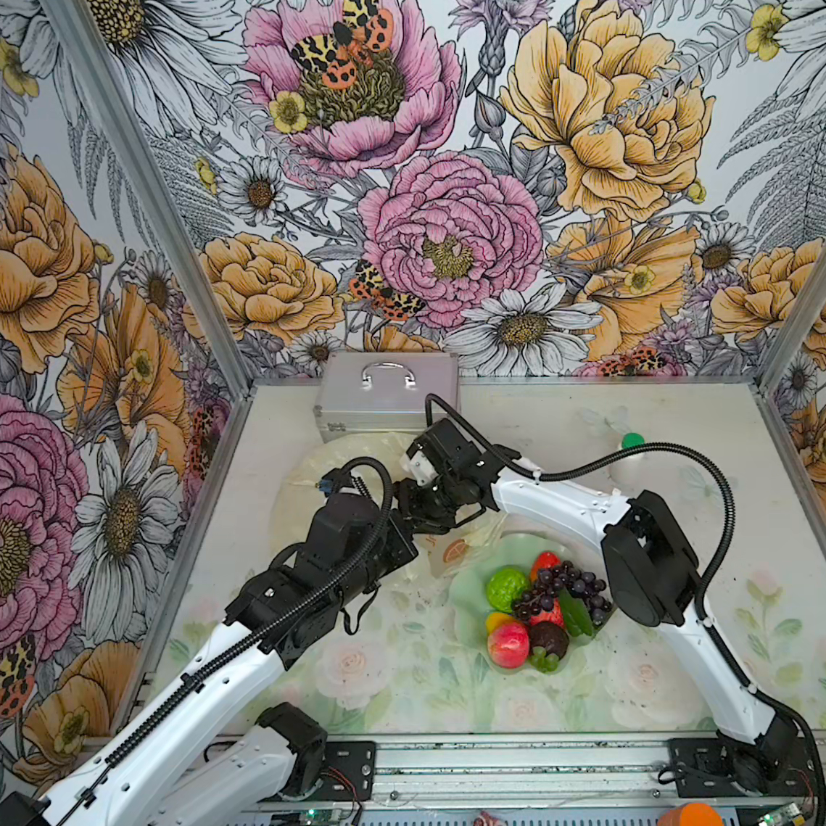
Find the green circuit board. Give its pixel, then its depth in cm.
(790, 814), 72.0 cm
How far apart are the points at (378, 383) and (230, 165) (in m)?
0.434
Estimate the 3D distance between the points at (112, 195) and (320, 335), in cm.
43.6
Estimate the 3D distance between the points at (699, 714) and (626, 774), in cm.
14.1
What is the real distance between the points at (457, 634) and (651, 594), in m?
0.355
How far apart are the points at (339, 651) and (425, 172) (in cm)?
79.5
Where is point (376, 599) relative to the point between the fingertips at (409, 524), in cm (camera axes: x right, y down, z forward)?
-2.3, 6.9, -12.0
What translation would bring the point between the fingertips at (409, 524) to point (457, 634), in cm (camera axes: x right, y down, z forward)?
6.6, 17.5, 5.5
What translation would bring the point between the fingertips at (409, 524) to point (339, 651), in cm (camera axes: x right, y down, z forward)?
-12.0, 21.0, 7.8
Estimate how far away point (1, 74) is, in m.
0.657
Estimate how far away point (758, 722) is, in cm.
64.6
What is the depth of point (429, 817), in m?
0.720
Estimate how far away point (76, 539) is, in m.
0.766
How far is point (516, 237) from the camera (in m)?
1.025
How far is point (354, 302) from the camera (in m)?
1.129
